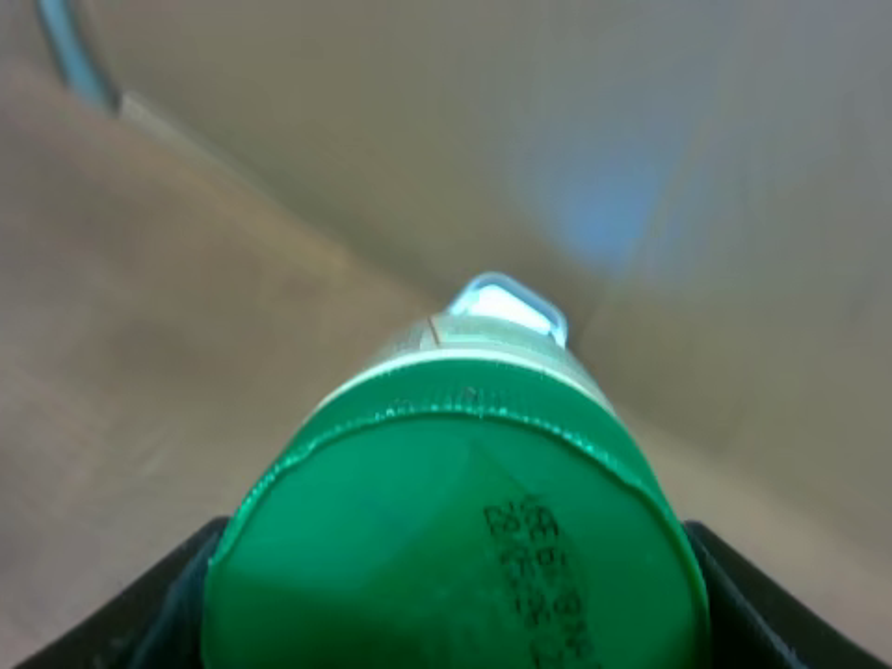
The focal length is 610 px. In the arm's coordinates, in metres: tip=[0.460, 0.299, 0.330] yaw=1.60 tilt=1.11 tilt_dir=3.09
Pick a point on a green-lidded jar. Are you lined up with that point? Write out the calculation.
Green-lidded jar: at (456, 537)
Spot straight below the gripper: (473, 553)
Error right in the image ≈ -0.006 m
Error up in the image ≈ -0.007 m (as if seen from straight overhead; perspective puts the point's pixel above the landing spot)
Image right, in the arm's axes = (cos(yaw), sin(yaw)) = (cos(1.60), sin(1.60)) = (-0.029, 1.000)
Image up, in the arm's axes = (-sin(yaw), cos(yaw)) = (-1.000, -0.029)
Move = error right × image right + error up × image up = -0.006 × (-0.029, 1.000) + (-0.007) × (-1.000, -0.029) = (0.007, -0.006) m
Goal = tip + move = (0.460, 0.299) + (0.007, -0.006) = (0.467, 0.293) m
Distance to move = √(0.007² + (-0.006)²) = 0.009 m
Lined up (within 0.02 m)? 0.009 < 0.02, so yes
